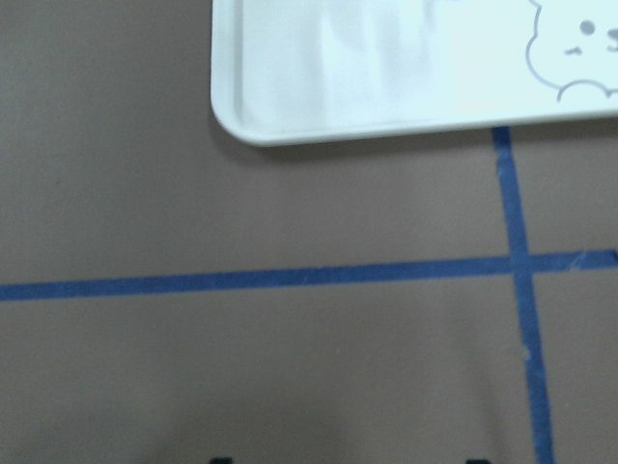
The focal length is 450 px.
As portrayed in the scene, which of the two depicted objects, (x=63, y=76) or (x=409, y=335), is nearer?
(x=409, y=335)

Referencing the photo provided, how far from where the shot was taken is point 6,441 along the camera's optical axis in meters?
0.243

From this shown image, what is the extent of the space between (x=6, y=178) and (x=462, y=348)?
28.8 centimetres

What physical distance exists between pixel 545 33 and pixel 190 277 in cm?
24.7

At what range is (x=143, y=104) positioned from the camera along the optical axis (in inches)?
11.01

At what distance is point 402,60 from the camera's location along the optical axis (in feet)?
0.866

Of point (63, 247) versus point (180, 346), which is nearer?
point (180, 346)

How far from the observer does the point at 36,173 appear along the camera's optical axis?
0.911 feet

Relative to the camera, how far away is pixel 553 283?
229mm

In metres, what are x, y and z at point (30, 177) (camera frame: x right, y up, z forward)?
(-0.174, 0.033, 0.278)

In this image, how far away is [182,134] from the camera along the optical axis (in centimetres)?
27.2

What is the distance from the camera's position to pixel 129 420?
23.8cm

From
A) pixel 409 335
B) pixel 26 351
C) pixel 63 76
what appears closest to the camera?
pixel 409 335

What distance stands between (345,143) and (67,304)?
0.185 meters

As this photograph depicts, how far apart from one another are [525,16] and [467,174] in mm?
103

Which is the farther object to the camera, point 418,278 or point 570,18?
point 570,18

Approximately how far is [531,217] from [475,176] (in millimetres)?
36

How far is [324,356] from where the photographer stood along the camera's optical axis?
0.767 feet

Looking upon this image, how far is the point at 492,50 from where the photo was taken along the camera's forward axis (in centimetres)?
25.9

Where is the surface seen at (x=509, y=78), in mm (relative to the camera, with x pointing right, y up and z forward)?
(113, 86, 253)

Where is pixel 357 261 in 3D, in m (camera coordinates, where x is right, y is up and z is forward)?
(0.026, -0.017, 0.243)

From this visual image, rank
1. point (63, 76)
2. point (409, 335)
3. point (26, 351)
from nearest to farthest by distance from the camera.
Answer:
point (409, 335)
point (26, 351)
point (63, 76)

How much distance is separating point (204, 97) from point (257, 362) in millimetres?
161
